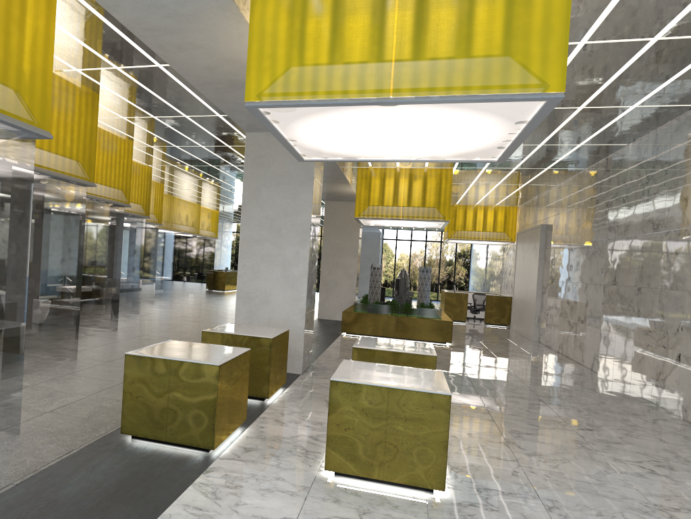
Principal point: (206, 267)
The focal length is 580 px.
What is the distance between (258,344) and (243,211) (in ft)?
13.7

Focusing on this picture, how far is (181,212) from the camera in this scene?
3478 centimetres

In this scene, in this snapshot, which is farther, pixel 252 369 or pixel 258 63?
pixel 252 369

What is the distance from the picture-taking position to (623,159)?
1468 centimetres

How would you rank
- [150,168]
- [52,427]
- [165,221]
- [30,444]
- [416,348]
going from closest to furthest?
1. [30,444]
2. [52,427]
3. [416,348]
4. [150,168]
5. [165,221]

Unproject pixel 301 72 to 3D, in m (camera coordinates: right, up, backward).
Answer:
(1.02, 2.07, -6.10)

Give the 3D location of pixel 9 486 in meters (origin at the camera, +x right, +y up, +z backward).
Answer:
(-2.00, -2.21, -5.85)

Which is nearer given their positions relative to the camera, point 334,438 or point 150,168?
point 334,438

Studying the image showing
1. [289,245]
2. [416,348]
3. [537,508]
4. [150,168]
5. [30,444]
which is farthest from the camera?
[150,168]

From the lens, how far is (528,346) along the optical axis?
67.9 feet

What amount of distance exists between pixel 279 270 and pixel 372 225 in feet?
37.2

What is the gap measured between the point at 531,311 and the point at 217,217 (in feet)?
76.7

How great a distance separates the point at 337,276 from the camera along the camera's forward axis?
85.3 ft

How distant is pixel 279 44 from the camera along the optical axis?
6.18 m

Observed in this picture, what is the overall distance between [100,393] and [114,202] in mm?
8137

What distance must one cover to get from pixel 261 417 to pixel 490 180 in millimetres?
16270

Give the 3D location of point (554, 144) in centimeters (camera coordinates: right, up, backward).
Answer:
(893, 317, -1473)

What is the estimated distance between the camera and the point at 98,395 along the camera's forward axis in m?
9.75

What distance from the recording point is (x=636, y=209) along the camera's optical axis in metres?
13.6

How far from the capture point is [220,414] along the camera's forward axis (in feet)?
23.7

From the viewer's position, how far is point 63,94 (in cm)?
1148

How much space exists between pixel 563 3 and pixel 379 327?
1570 centimetres

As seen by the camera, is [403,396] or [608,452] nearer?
[403,396]
